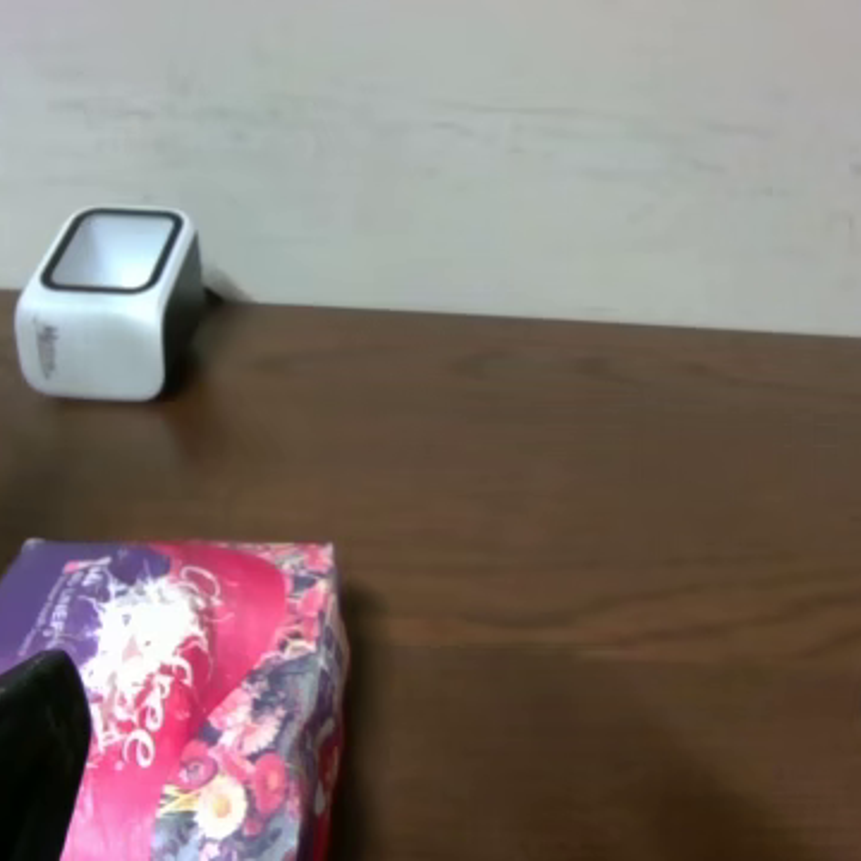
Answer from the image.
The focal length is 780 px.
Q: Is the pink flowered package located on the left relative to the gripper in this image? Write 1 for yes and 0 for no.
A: 1
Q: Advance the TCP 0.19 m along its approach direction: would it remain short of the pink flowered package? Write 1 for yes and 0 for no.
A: 0
